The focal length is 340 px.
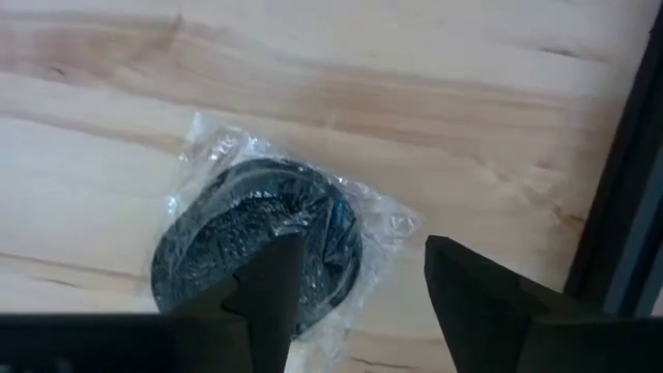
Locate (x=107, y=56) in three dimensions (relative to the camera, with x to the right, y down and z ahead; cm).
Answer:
(-8.8, -5.2, 13.0)

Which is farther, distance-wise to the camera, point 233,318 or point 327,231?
point 327,231

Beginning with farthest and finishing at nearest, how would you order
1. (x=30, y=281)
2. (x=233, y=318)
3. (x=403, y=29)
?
1. (x=30, y=281)
2. (x=403, y=29)
3. (x=233, y=318)

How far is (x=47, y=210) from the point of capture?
0.144m

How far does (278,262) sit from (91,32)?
0.122 meters

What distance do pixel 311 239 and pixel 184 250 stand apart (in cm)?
5.1

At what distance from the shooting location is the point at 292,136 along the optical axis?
0.134 meters

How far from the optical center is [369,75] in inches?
5.06

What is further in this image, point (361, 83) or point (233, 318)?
point (361, 83)

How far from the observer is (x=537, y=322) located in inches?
2.22

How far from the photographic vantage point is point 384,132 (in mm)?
133

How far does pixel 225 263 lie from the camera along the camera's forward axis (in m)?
0.139

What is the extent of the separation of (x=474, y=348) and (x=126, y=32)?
15.7 centimetres

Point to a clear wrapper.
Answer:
(224,233)

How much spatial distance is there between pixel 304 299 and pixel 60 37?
14.1 centimetres

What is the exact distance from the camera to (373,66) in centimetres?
12.8

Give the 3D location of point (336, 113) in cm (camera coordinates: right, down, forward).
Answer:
(0.1, -2.9, 13.2)

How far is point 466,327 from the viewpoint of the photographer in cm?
7.9
